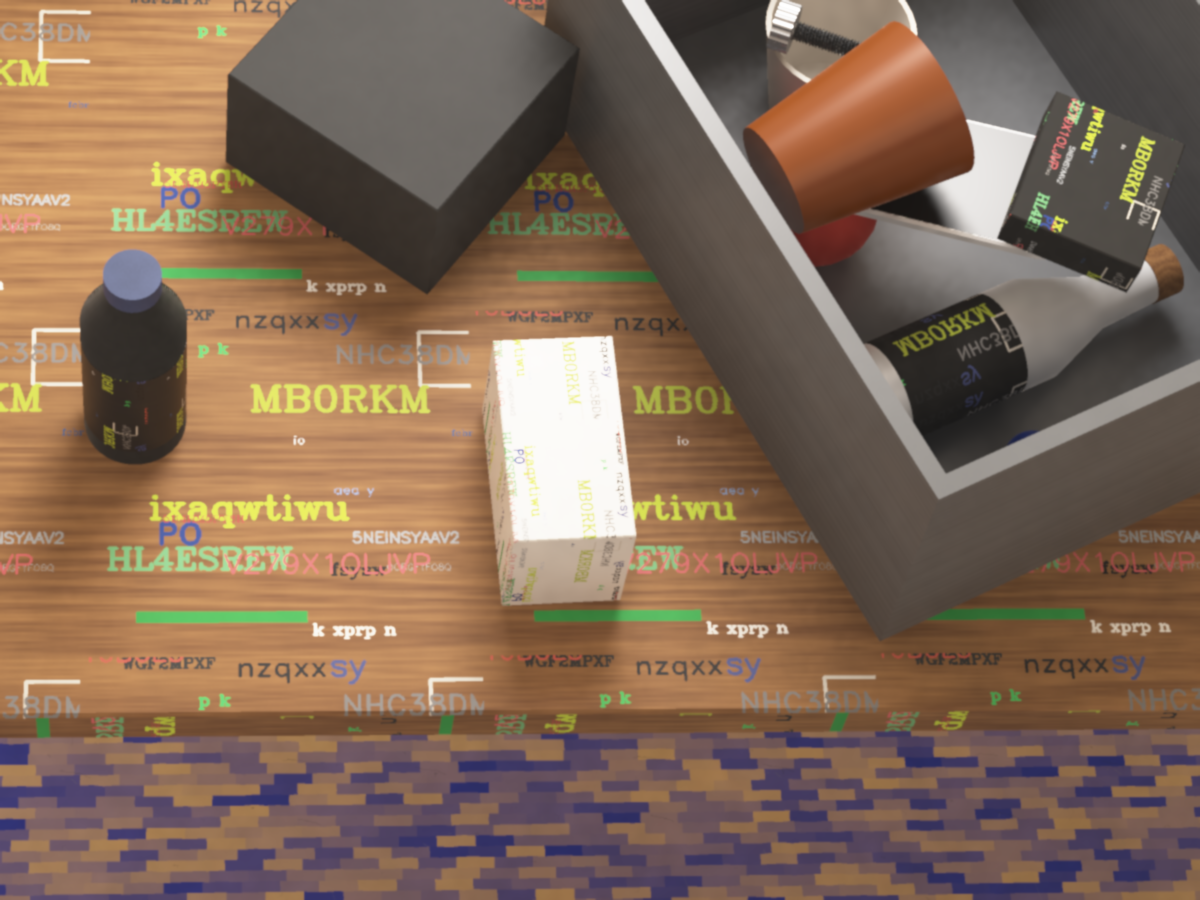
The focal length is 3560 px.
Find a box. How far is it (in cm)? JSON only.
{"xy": [1091, 192], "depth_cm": 191.6}
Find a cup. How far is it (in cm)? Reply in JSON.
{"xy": [861, 133], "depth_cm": 186.6}
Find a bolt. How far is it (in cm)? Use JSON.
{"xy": [804, 33], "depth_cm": 200.0}
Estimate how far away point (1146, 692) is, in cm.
194.1
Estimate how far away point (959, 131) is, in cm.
187.4
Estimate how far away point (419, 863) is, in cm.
275.4
